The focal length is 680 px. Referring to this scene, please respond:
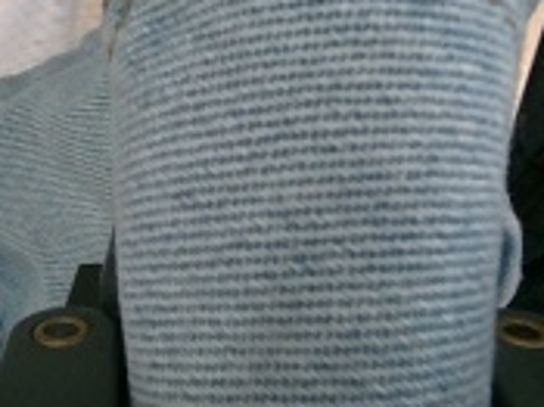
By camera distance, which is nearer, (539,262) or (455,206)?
(455,206)

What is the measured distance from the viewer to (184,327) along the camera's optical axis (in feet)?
0.219

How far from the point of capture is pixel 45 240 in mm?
165

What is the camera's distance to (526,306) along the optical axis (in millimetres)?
377

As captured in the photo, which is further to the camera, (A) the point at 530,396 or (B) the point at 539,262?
(B) the point at 539,262

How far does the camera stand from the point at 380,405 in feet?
0.209

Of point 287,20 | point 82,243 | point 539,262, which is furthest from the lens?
point 539,262

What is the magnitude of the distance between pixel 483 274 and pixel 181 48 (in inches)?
1.47

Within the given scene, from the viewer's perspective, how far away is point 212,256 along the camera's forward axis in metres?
0.065

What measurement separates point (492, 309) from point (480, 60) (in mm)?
25

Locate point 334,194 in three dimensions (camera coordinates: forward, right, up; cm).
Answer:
(6.3, 0.6, 0.1)

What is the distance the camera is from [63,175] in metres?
0.163

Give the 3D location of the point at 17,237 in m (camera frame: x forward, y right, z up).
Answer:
(0.169, -0.066, -0.009)

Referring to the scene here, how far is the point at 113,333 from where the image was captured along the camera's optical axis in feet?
0.265

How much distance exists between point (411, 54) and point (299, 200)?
1.7 centimetres

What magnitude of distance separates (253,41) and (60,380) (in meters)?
0.041

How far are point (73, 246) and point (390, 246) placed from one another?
115 millimetres

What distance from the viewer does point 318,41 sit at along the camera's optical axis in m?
0.063

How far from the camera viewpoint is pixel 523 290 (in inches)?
14.81

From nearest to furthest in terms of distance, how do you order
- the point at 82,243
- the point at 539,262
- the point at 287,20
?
the point at 287,20 → the point at 82,243 → the point at 539,262

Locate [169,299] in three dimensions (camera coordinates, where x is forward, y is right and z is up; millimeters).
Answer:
(68, -11, -10)

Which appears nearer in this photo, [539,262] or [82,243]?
[82,243]

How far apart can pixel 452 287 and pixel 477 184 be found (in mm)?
10
